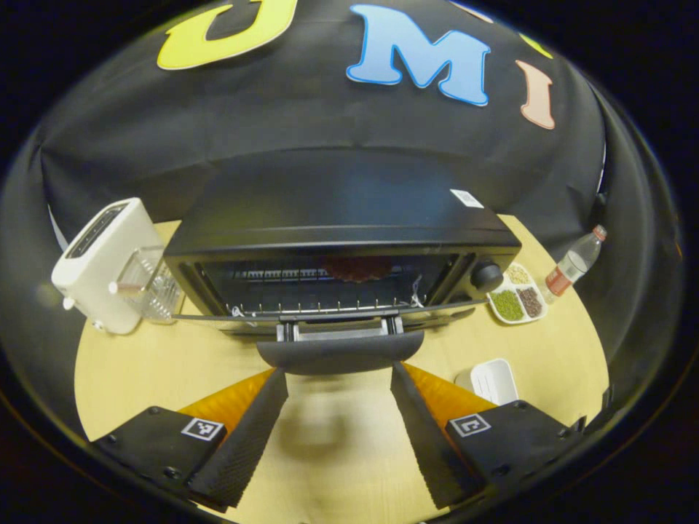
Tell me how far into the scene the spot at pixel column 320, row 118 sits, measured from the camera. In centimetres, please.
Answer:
37.4 cm.
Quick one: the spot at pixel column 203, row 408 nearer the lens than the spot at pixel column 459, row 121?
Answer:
Yes.
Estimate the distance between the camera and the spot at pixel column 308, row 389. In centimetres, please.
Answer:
22.2 cm.
